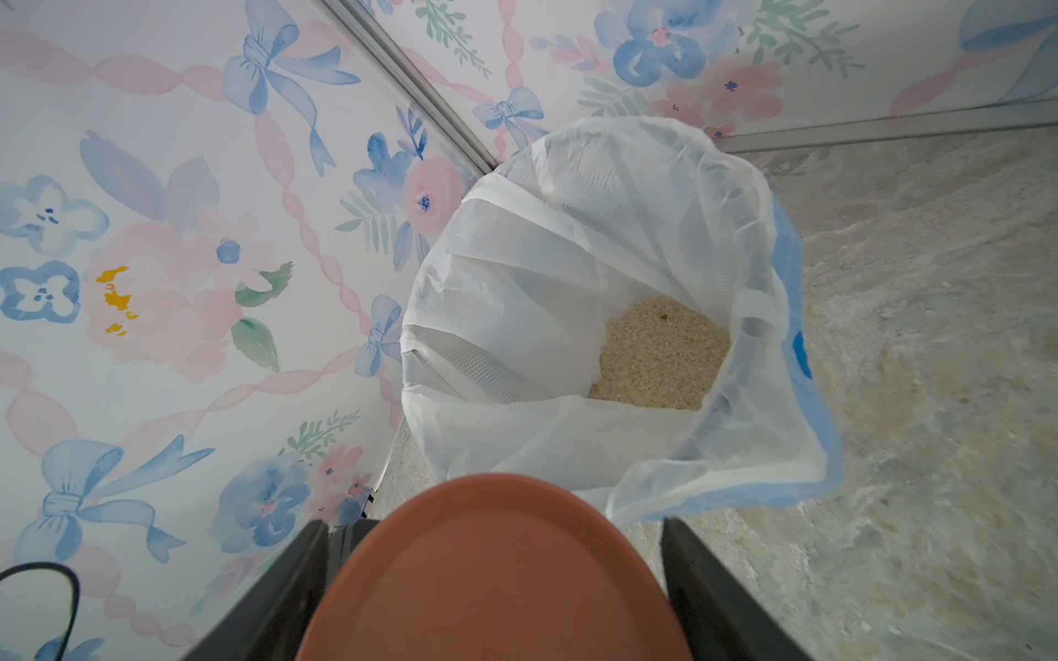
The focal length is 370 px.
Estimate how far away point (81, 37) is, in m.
0.38
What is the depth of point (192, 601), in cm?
53.2
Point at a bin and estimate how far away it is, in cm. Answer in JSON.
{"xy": [572, 229], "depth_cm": 30.9}
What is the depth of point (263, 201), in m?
0.52
